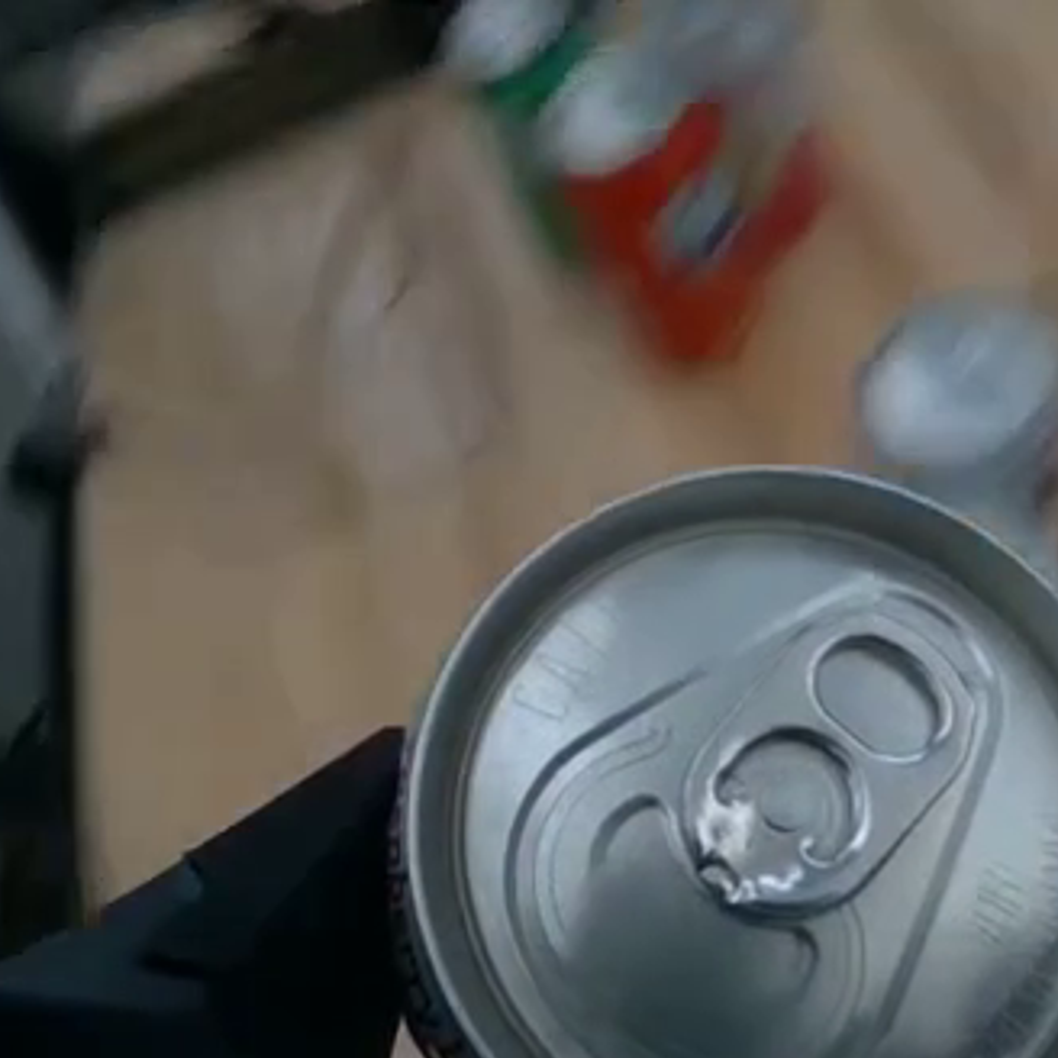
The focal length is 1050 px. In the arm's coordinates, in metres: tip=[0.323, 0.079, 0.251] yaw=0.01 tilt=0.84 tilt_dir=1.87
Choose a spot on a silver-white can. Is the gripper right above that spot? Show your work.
Silver-white can: at (785, 866)
Where the gripper would land: (722, 763)
Gap right in the picture ≈ 0.009 m
Gap up in the picture ≈ -0.014 m
Picture right, in the arm's axes = (cos(yaw), sin(yaw)) = (cos(0.01), sin(0.01)) = (1.000, 0.010)
Picture up, in the arm's axes = (-sin(yaw), cos(yaw)) = (-0.010, 1.000)
Move = gap right × picture right + gap up × picture up = 0.009 × (1.000, 0.010) + (-0.014) × (-0.010, 1.000) = (0.009, -0.014) m
Target = tip + move = (0.323, 0.079) + (0.009, -0.014) = (0.332, 0.065) m
Distance to move = √(0.009² + (-0.014)²) = 0.017 m
Lined up (within 0.02 m)? 0.017 < 0.02, so yes
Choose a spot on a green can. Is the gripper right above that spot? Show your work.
Green can: at (498, 66)
Where the gripper would land: (722, 763)
Gap right in the picture ≈ -0.117 m
Gap up in the picture ≈ 0.342 m
Picture right, in the arm's axes = (cos(yaw), sin(yaw)) = (cos(0.01), sin(0.01)) = (1.000, 0.010)
Picture up, in the arm's axes = (-sin(yaw), cos(yaw)) = (-0.010, 1.000)
Move = gap right × picture right + gap up × picture up = -0.117 × (1.000, 0.010) + 0.342 × (-0.010, 1.000) = (-0.120, 0.341) m
Target = tip + move = (0.323, 0.079) + (-0.120, 0.341) = (0.203, 0.420) m
Distance to move = √((-0.120)² + 0.341²) = 0.361 m
Lined up (within 0.02 m)? 0.361 ≥ 0.02, so no
